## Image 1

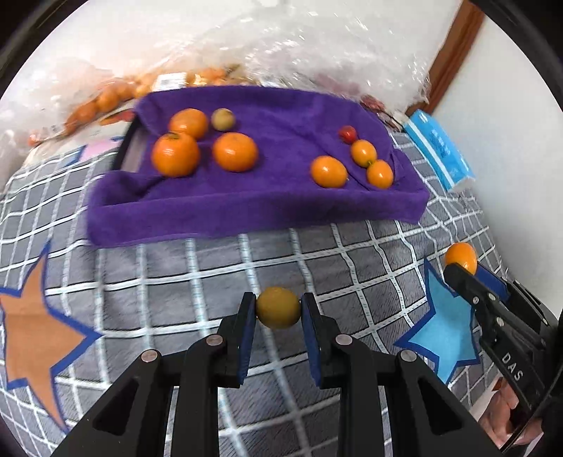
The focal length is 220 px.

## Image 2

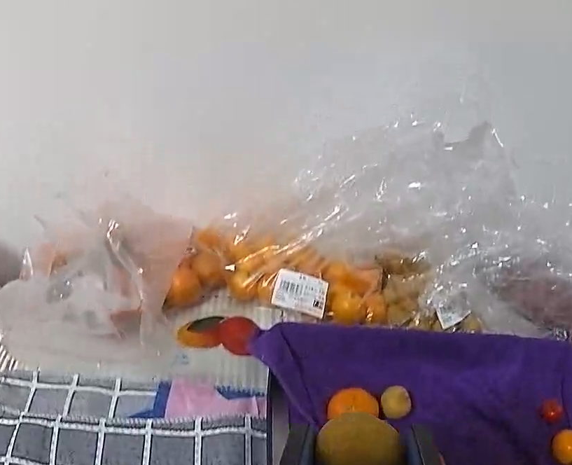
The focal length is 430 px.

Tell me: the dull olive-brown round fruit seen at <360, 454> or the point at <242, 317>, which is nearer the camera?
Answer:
dull olive-brown round fruit seen at <360, 454>
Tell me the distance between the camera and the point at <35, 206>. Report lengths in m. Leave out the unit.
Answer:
0.476
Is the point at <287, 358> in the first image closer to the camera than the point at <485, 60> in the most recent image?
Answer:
yes
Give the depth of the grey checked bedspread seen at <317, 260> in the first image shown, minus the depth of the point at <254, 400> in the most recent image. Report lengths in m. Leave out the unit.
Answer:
-0.168
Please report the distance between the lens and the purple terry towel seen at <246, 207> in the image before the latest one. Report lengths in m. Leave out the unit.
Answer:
0.152
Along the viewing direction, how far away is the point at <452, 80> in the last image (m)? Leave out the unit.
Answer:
0.414
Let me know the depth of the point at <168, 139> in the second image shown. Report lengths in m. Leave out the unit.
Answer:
0.447
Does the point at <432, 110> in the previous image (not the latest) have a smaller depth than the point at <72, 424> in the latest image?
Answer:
no
